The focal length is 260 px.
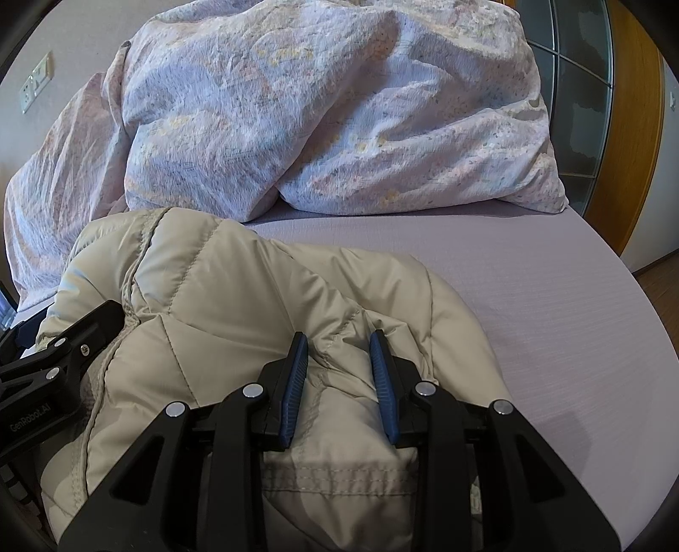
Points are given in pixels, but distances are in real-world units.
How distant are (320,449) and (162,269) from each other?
0.101 meters

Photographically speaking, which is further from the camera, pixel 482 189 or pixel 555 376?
pixel 482 189

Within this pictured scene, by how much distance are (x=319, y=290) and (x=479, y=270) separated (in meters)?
0.146

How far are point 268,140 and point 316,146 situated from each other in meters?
0.049

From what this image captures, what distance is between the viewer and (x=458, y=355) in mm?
100

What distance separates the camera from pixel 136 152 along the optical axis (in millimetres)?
221

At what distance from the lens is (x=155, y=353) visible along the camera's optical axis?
82 millimetres

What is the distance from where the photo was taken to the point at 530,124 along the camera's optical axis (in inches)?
8.51

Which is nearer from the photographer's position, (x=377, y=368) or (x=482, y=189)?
(x=377, y=368)

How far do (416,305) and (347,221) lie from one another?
162 millimetres

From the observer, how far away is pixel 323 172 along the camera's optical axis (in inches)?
9.61

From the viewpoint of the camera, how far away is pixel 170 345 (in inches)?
3.38

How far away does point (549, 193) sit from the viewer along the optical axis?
8.97 inches

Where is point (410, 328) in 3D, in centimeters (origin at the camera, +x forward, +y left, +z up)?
(11.6, -3.3, -2.4)

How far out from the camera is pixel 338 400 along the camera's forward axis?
91 millimetres

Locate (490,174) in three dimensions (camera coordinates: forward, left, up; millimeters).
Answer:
(225, -156, 105)
